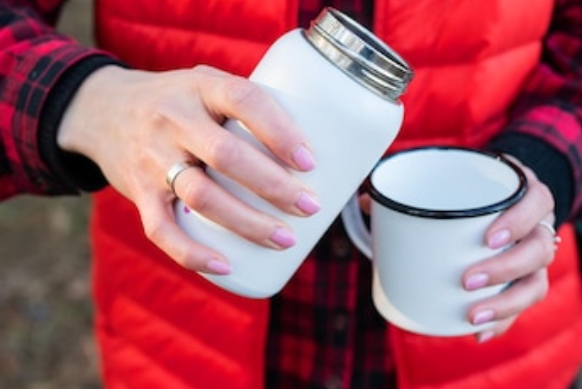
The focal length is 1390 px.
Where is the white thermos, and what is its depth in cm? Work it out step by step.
Position in the image: (335, 131)
Edge pixels: (236, 291), (365, 29)
Apparent size = √((365 − 236)² + (291 − 29)²) = 292 px
Real size ≈ 14.5 cm
Distance from the camera = focal length × real size ÷ apparent size = 1390 × 14.5 ÷ 292 = 69.0 cm
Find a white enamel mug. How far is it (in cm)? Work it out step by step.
Position in the image: (431, 233)
Edge pixels: (402, 328), (457, 148)
Apparent size = √((457 − 402)² + (328 − 148)²) = 188 px
Real size ≈ 10.7 cm
Distance from the camera = focal length × real size ÷ apparent size = 1390 × 10.7 ÷ 188 = 79.1 cm
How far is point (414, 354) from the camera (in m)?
0.912
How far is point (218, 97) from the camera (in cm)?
69.6
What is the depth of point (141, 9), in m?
0.861
